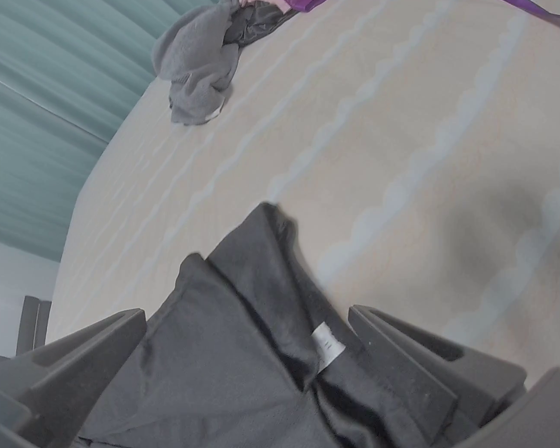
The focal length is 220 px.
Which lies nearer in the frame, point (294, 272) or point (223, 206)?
point (294, 272)

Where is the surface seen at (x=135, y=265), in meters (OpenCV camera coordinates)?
(-0.203, 0.063, 0.275)

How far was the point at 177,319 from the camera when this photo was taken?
0.604ft

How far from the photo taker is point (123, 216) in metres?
0.365

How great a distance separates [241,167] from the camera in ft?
0.710

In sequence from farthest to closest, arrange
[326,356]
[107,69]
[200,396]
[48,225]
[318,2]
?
[48,225]
[107,69]
[318,2]
[200,396]
[326,356]

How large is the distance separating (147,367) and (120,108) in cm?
159.2

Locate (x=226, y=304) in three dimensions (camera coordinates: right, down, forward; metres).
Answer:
(-0.039, 0.062, 0.161)

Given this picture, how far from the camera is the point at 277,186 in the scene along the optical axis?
182mm

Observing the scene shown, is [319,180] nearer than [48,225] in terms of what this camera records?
Yes

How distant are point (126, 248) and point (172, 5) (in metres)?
1.459

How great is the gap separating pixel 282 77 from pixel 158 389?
0.361m

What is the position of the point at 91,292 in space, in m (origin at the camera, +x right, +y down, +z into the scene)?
(-0.379, 0.154, 0.352)

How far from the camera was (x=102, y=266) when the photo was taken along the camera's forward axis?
1.161ft

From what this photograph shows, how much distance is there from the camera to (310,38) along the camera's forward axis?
9.11 inches

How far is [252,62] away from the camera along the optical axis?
0.957ft

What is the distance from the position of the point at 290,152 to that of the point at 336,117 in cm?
4.9

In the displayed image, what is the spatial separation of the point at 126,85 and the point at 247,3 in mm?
1266

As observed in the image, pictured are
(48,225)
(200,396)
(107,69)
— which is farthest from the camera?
(48,225)

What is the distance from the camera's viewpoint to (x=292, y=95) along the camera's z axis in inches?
8.29

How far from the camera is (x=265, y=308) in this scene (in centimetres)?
14.8

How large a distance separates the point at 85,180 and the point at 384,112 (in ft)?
6.560

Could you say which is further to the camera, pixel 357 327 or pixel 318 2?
pixel 318 2
